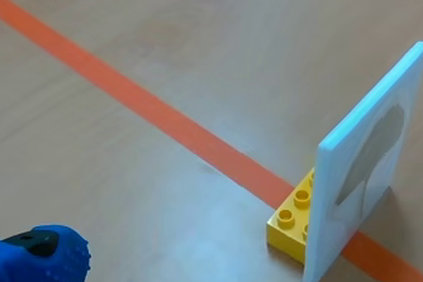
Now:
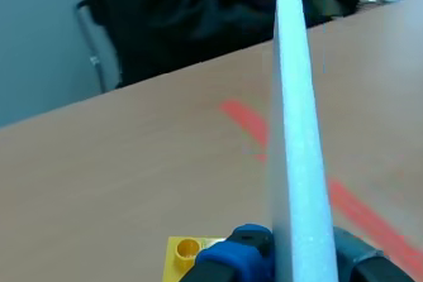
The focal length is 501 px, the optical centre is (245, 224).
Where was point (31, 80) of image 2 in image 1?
out of view
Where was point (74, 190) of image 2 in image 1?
out of view
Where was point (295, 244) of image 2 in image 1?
moved
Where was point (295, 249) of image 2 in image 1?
moved
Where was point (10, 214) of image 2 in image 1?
out of view
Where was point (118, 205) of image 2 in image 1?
out of view
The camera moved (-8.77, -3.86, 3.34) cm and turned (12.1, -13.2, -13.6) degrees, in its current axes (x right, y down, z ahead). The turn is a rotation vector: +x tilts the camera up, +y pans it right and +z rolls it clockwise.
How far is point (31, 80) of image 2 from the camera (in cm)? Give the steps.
Same point in image 1: out of view, so can't triangulate
Estimated depth: about 82.2 cm
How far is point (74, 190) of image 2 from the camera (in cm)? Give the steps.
Same point in image 1: out of view, so can't triangulate
Estimated depth: about 38.6 cm
